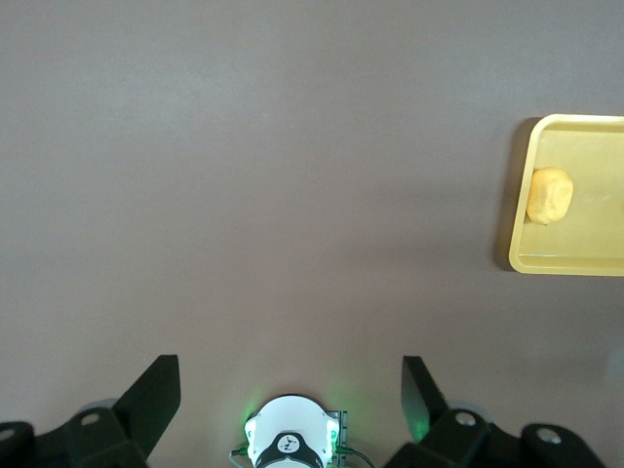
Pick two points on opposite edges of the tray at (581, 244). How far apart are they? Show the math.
Actual size ≈ 26.3 cm
Edges: (566, 274), (570, 115)
Size in pixels = √((570 − 566)² + (274 − 115)²) = 159 px
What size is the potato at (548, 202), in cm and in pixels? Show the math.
Actual size ≈ 9.1 cm
Edges: (545, 225), (554, 168)
Size in pixels = √((554 − 545)² + (225 − 168)²) = 58 px
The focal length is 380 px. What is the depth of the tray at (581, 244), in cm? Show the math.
Distance from the camera = focal length × actual size / size in pixels = 380 × 26.3 / 159 = 62.9 cm
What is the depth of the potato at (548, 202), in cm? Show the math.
Distance from the camera = focal length × actual size / size in pixels = 380 × 9.1 / 58 = 59.6 cm
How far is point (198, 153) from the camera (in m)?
0.619
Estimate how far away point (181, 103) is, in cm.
59.9
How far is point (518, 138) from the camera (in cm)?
60.8
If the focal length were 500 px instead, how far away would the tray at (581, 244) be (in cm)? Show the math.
Distance from the camera = focal length × actual size / size in pixels = 500 × 26.3 / 159 = 82.7 cm
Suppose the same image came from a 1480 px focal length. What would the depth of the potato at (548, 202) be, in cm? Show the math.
Distance from the camera = focal length × actual size / size in pixels = 1480 × 9.1 / 58 = 232.2 cm
